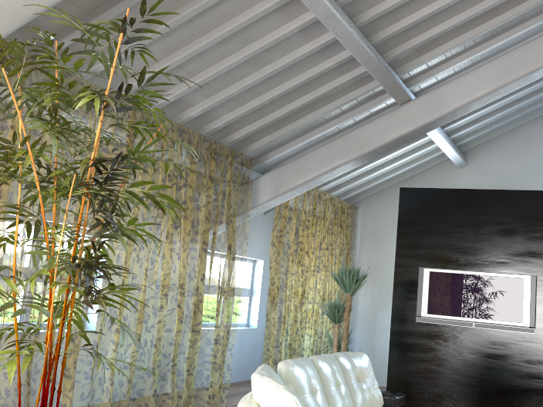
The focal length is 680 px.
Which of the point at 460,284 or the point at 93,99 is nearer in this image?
the point at 93,99

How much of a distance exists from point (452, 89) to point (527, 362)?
317 centimetres

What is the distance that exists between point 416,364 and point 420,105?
3.13 metres

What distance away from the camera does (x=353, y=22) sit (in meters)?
5.61

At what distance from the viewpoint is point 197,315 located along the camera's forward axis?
45.0ft

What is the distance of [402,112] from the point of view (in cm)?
691

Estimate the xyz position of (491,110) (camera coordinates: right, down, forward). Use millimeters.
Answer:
(2877, -1212, 8749)

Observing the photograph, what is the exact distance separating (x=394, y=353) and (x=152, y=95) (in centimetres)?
575

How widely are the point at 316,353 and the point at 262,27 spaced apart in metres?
11.3

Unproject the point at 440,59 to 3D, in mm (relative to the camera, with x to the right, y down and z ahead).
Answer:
(1725, -1472, 6862)

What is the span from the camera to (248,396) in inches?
141

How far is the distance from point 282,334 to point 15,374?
11037 millimetres

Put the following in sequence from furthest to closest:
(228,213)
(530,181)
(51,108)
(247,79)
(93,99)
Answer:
(228,213) → (530,181) → (247,79) → (51,108) → (93,99)

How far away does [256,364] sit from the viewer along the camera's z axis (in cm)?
951

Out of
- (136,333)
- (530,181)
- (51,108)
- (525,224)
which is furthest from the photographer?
(136,333)

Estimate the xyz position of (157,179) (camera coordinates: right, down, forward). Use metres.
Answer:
(-1.71, -0.37, 10.39)

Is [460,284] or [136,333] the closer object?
[460,284]

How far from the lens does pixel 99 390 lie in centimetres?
886

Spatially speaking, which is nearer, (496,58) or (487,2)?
(487,2)

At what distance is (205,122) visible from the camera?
258 inches

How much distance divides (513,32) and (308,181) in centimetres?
259

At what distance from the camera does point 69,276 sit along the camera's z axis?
10.9 ft

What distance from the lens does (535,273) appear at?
24.9 feet
